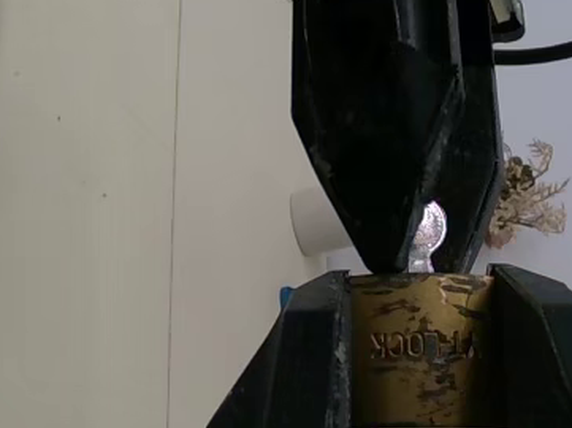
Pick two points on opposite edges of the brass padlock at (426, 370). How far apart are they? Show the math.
Actual size ≈ 2.2 cm
Edge pixels: (425, 273), (427, 427)
Size in the image = √((427 - 425)² + (427 - 273)²) = 154 px
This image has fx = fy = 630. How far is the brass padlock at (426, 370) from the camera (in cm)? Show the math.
Depth = focal length × actual size / size in the image = 630 × 2.2 / 154 = 9.0 cm
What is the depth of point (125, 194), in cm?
34.9
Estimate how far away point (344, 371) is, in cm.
7.9
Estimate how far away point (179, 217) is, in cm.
39.3
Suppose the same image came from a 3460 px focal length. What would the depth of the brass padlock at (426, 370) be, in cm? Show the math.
Depth = focal length × actual size / size in the image = 3460 × 2.2 / 154 = 49.4 cm
